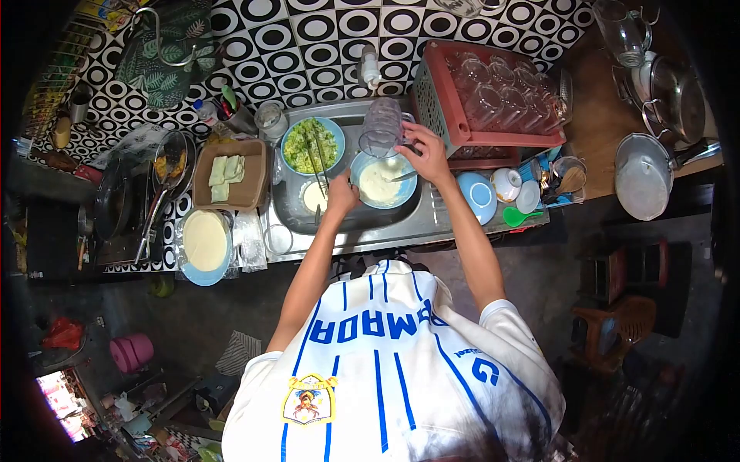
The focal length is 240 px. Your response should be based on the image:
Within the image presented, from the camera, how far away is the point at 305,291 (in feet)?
1.427

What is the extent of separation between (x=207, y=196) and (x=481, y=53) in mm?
971

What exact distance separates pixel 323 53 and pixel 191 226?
713 mm

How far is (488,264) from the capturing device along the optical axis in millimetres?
408

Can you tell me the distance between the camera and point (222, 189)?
0.679 metres

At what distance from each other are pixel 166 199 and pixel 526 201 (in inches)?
50.32

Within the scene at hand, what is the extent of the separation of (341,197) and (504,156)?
0.631 m

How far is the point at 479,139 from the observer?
471 mm

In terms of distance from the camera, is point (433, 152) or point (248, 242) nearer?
point (433, 152)

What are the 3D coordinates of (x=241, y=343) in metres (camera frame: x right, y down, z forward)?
(-0.930, 0.881, 1.391)

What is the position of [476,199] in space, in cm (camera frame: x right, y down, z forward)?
(32.2, -7.3, 65.4)

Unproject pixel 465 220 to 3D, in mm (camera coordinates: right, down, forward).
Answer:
(194, -6, 446)

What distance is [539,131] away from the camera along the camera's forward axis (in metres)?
0.492

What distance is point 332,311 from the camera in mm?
384

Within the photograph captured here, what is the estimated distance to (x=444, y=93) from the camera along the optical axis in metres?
0.455

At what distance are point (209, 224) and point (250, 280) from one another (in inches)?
36.47

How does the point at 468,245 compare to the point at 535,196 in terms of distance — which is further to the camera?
the point at 535,196

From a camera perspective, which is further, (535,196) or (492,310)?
(535,196)

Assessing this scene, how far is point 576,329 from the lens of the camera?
158.2 centimetres

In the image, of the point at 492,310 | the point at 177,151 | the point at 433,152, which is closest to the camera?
the point at 492,310

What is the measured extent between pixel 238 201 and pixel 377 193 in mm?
459

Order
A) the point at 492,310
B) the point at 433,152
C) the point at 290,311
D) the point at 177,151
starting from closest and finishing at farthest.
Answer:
1. the point at 492,310
2. the point at 290,311
3. the point at 433,152
4. the point at 177,151

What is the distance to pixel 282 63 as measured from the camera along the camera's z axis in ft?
1.631
